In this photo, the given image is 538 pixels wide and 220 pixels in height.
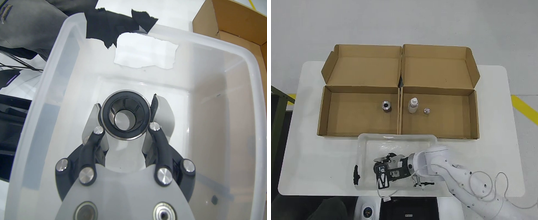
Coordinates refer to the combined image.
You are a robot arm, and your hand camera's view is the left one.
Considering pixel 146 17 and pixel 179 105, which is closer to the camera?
pixel 146 17

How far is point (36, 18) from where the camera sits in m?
0.243

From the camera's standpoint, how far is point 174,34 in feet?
0.308

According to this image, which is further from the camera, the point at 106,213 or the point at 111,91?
the point at 111,91

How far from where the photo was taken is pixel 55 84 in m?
0.083

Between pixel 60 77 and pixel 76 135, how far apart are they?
10.3 cm

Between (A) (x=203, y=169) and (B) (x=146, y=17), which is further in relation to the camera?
(A) (x=203, y=169)

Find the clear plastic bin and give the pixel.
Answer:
(252,85)

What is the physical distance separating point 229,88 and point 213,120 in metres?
0.044

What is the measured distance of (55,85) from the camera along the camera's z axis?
0.271 ft

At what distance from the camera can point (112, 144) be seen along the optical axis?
0.541ft

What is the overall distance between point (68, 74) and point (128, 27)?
7.7 cm

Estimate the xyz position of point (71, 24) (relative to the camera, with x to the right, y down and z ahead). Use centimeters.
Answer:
(-5.8, -8.0, 8.6)

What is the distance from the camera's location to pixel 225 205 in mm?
98

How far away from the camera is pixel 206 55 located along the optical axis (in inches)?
4.32

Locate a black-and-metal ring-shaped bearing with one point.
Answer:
(125, 116)

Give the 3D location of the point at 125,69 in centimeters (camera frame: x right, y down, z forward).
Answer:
(-1.4, -6.5, 16.1)

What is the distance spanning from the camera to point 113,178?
58mm

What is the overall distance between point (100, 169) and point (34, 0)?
498mm
